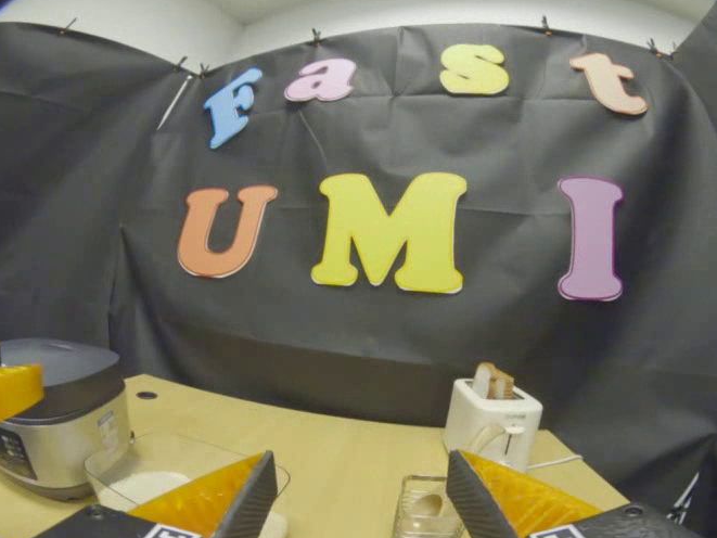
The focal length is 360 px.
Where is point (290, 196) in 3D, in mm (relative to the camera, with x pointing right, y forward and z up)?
(-184, 955, 231)

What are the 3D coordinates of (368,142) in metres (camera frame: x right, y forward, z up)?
(0.026, 0.902, 0.387)

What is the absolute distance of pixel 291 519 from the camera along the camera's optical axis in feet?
1.119

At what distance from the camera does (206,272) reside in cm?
96.9

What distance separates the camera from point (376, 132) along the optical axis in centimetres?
90.4

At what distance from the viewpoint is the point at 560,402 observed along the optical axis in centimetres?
66.1

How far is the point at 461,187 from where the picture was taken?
0.787m

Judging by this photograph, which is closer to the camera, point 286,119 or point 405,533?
point 405,533

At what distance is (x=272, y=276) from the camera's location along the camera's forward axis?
0.903 m

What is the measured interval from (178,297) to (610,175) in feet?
3.954

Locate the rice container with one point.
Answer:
[159,476]

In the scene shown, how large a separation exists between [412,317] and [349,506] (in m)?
0.476

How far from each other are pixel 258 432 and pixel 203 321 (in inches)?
16.77

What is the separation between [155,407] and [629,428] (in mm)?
1126

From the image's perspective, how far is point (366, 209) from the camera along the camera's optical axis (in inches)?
33.74

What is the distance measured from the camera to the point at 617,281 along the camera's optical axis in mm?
620

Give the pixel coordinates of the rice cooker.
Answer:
[52,415]

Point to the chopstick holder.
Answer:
(423, 520)

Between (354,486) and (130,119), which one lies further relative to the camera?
(130,119)

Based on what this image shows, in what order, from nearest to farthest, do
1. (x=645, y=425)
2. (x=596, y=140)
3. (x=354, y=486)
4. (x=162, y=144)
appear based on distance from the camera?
(x=354, y=486) → (x=645, y=425) → (x=596, y=140) → (x=162, y=144)
